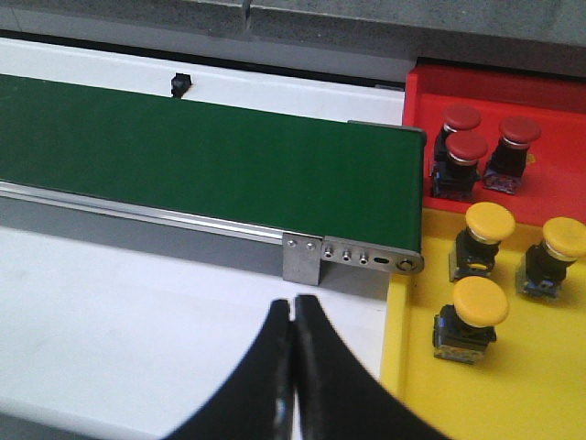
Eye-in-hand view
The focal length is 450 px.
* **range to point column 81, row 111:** 466 mm
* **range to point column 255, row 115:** 462 mm
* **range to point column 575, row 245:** 347 mm
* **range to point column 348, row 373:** 77 mm
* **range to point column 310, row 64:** 624 mm
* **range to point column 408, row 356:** 366 mm
